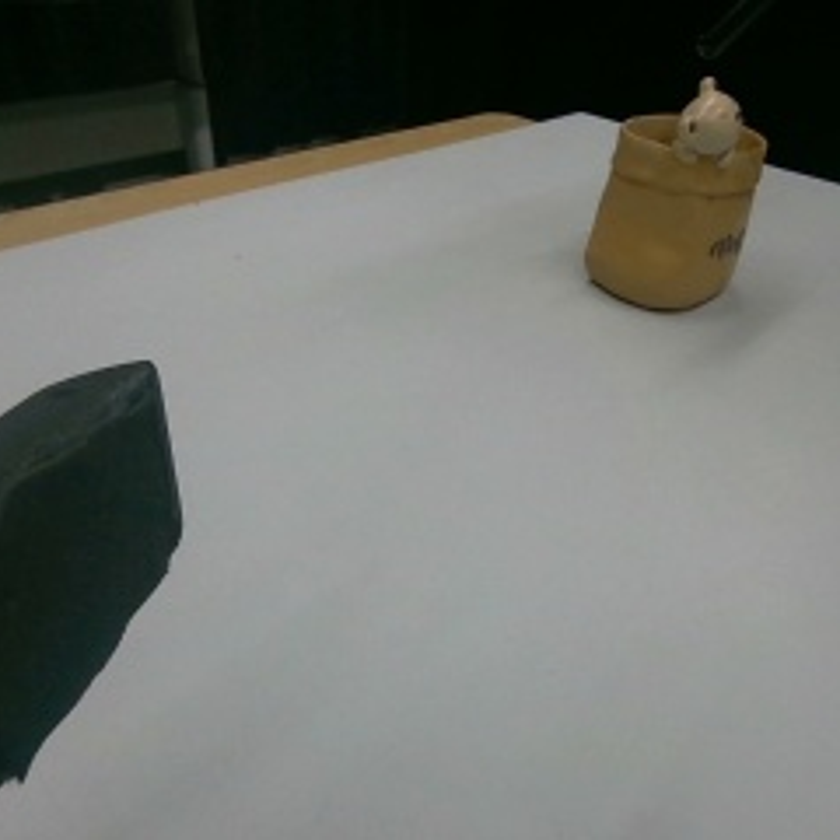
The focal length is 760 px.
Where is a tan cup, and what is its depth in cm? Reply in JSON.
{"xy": [666, 239], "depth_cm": 36.3}
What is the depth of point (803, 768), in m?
0.185
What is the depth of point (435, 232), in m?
0.446
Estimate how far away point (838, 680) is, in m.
0.207
